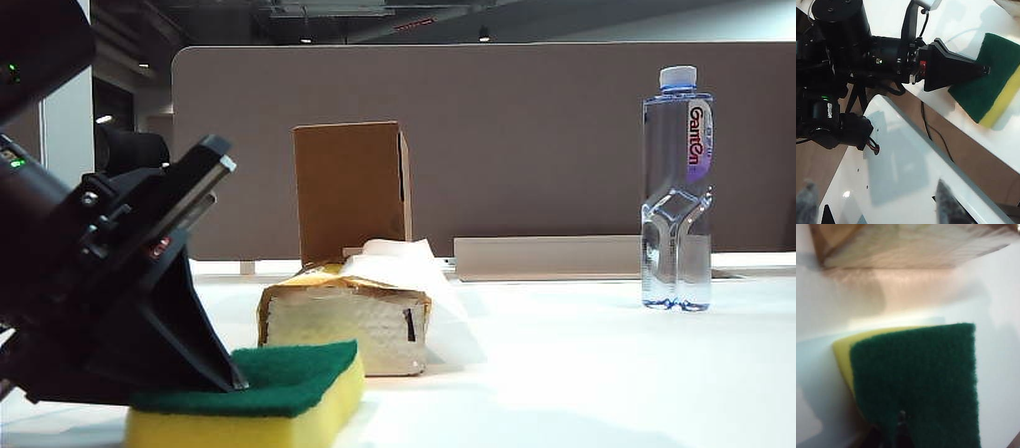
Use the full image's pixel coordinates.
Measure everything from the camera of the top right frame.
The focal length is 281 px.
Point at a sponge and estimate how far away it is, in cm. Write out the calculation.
Pixel: (1003, 81)
Opposite edges: (968, 114), (1015, 42)
Size in the image = sqrt((1015 - 968)^2 + (114 - 42)^2) = 86 px
True size: about 10.2 cm
Distance from the camera = focal length * true size / size in the image = 281 * 10.2 / 86 = 33.3 cm
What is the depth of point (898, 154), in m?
0.484
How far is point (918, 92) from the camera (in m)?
0.488
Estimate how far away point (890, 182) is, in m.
0.480
